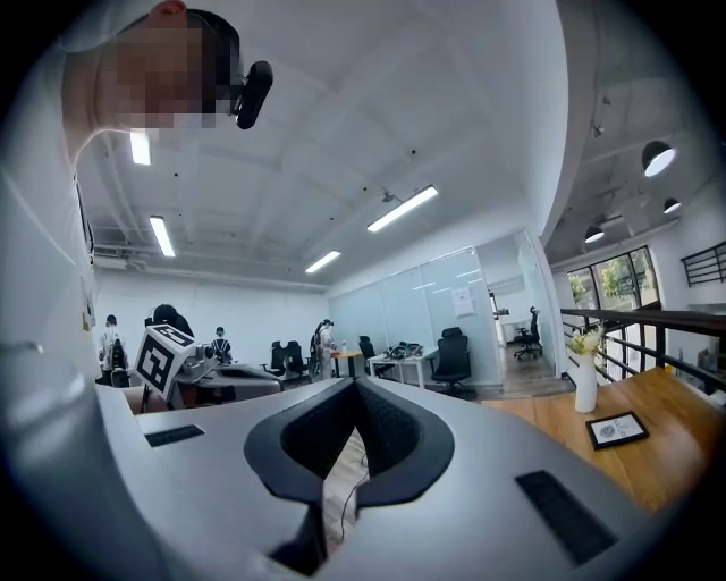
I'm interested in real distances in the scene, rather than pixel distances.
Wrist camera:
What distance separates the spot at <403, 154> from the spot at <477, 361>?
3.61 metres
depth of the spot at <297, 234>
3.88 metres
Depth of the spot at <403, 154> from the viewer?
2.26 metres
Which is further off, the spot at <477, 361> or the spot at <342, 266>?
the spot at <342, 266>
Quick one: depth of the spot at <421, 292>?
3.40 metres
